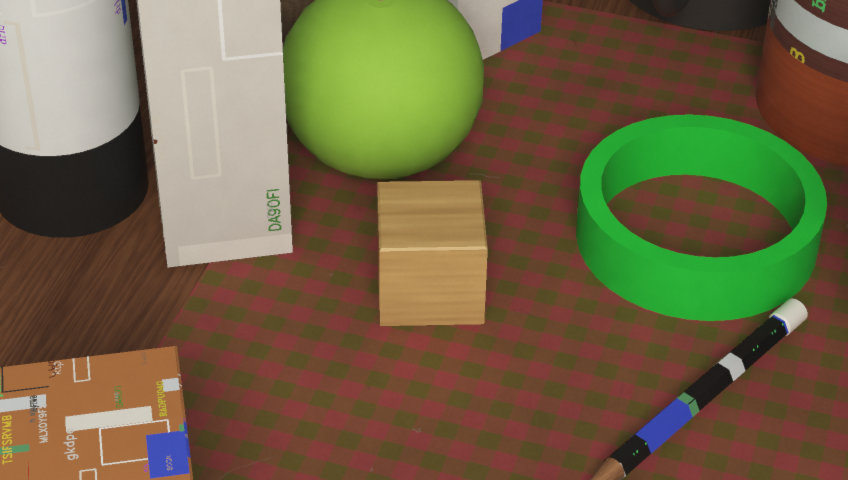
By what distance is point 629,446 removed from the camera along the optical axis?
1.970 feet

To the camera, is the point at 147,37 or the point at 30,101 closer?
the point at 147,37

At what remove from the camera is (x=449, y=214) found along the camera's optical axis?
64.4 cm

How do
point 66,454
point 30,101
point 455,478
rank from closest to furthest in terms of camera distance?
point 66,454
point 455,478
point 30,101

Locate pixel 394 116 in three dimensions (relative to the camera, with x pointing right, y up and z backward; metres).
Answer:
(-0.011, 0.046, -0.670)

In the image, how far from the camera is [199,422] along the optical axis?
61.9 centimetres

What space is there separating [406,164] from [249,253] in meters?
0.068

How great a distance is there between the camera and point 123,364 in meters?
0.535

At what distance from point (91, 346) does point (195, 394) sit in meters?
0.046

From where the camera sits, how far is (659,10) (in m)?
0.761

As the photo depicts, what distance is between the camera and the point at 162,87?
0.622 meters

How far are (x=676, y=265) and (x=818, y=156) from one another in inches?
4.61

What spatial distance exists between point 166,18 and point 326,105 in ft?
0.290

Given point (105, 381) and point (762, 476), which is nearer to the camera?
point (105, 381)

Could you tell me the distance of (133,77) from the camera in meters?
0.674

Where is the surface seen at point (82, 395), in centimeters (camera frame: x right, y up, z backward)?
(-9.9, -4.5, -52.5)

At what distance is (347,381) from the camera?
634 mm

